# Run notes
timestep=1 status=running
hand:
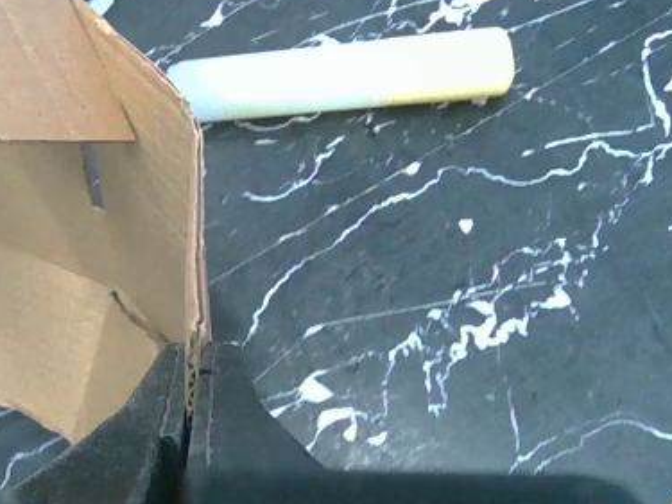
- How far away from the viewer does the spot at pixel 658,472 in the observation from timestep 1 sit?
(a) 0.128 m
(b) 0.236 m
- (b) 0.236 m
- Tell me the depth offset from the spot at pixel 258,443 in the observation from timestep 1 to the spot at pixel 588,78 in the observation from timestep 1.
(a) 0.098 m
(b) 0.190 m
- (b) 0.190 m
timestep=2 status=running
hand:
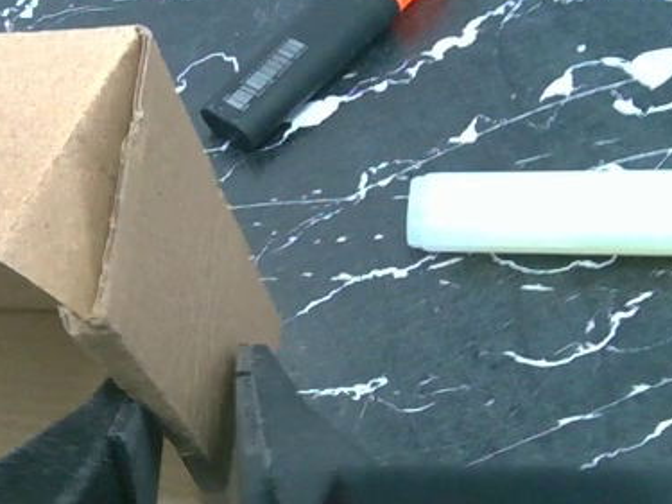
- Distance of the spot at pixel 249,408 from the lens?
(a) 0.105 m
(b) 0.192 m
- (a) 0.105 m
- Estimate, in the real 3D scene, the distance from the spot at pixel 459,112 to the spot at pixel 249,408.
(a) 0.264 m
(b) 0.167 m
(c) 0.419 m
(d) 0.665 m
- (b) 0.167 m
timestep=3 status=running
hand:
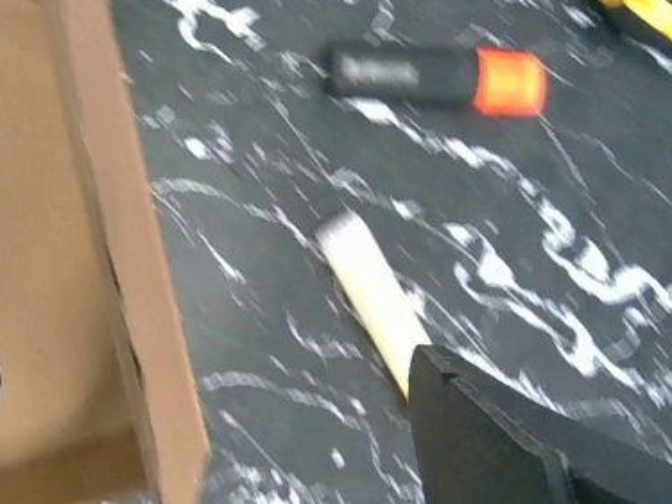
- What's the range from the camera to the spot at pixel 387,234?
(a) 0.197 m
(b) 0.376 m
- (b) 0.376 m
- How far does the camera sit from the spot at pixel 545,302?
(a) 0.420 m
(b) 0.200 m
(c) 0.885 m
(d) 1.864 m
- (a) 0.420 m
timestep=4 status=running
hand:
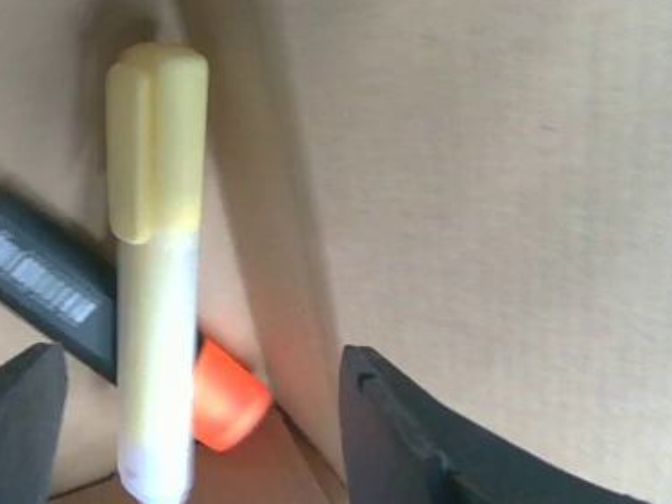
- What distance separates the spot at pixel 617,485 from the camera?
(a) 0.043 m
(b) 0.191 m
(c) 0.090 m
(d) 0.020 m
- (b) 0.191 m
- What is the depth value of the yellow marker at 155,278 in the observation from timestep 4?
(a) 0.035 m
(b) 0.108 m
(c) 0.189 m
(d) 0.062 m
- (c) 0.189 m
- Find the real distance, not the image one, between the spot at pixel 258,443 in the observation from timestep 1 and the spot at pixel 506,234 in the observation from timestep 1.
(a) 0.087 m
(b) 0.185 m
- (b) 0.185 m
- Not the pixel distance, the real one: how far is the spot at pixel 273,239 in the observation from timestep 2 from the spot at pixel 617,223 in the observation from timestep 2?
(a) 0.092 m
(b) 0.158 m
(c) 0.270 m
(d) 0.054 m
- (a) 0.092 m
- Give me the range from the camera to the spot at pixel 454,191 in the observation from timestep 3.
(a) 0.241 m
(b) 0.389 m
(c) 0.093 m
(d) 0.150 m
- (b) 0.389 m
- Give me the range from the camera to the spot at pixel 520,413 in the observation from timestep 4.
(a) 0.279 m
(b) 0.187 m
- (b) 0.187 m
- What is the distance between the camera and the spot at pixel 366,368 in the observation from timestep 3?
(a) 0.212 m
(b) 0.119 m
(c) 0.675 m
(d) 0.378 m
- (d) 0.378 m
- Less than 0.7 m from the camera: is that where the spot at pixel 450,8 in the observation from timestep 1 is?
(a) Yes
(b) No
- (a) Yes
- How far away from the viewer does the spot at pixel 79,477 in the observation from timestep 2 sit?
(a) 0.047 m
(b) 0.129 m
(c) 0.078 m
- (c) 0.078 m
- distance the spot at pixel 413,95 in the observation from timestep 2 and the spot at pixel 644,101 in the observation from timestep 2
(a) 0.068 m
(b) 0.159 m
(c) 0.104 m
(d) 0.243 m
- (a) 0.068 m
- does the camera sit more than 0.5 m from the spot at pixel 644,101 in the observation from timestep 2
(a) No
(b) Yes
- (a) No
